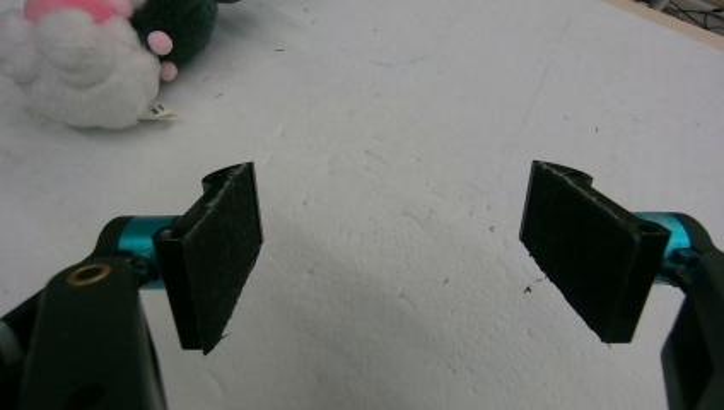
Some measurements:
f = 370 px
Estimate the camera's range to the point at (311, 308).

5.6 in.

Can you tell how far the point at (50, 48) is from the camera?

5.2 in.

Could you check if the point at (265, 52) is closer to the camera than 20 in? Return a boolean.

True

For this image, determine the depth of the point at (354, 277).

5.9 in.

Which is farther from the spot the photo was taken from, the point at (572, 93) or the point at (313, 231)?

The point at (572, 93).

What's the distance between the point at (311, 308) and the point at (354, 277)?

0.8 in.

Is the separation between the point at (248, 91) and the camera under 19 in? Return a boolean.

True

Determine the distance from the point at (265, 52) to the point at (572, 93).

7.6 in.

